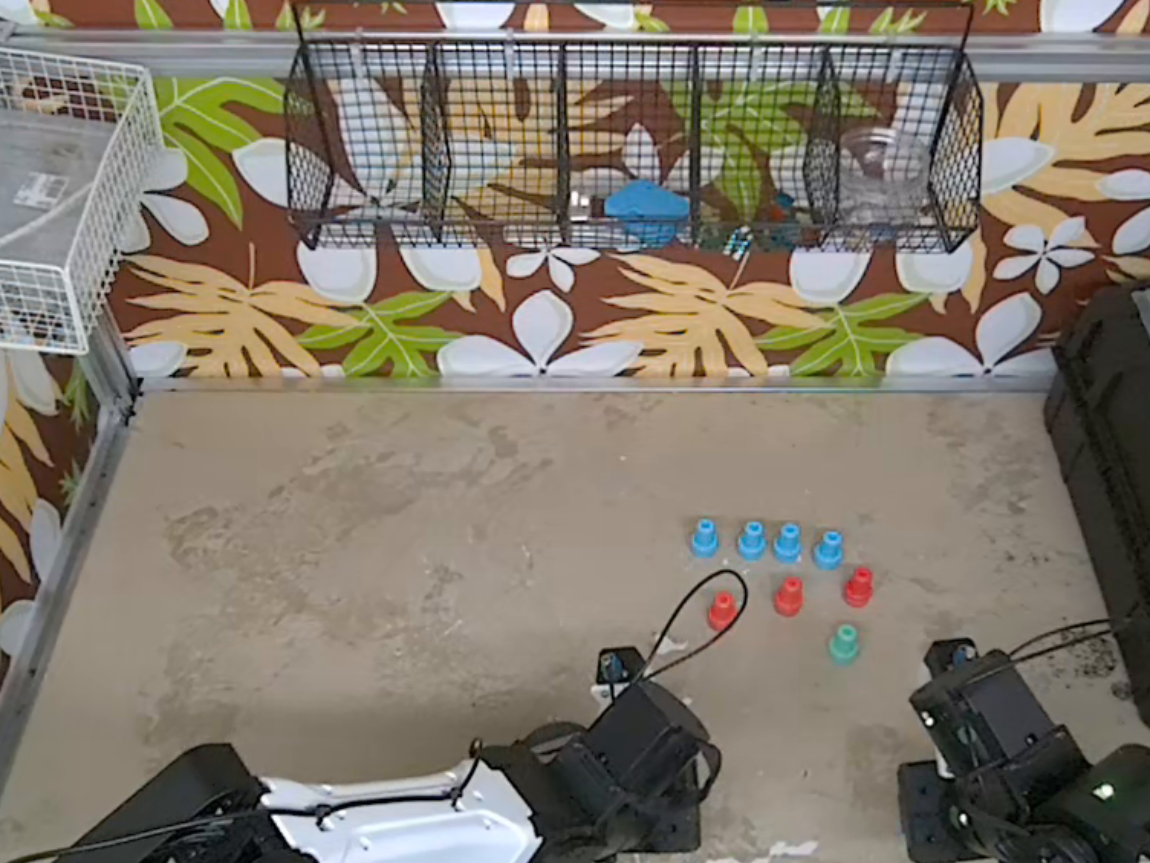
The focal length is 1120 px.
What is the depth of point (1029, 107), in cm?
100.7
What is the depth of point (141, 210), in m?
1.09
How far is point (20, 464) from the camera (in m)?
1.08
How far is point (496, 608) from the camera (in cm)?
104.8
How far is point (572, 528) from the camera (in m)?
1.11
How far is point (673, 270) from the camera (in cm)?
115.9
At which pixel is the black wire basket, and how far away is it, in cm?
(502, 126), 98.9 cm
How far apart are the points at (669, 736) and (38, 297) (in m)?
0.53
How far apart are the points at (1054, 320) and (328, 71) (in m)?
0.77
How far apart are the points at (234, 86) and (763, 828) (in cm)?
78.3
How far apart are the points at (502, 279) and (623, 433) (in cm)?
20.6
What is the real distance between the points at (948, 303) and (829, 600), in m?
0.36
